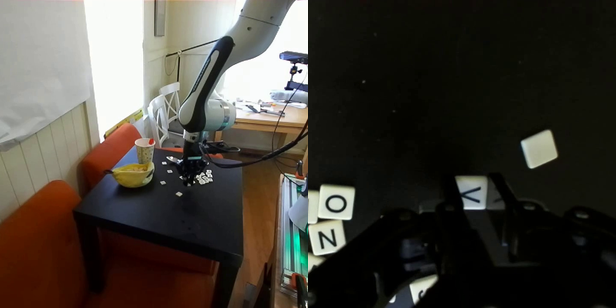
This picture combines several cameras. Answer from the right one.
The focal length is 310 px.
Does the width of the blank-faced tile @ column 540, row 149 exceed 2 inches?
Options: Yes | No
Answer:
No
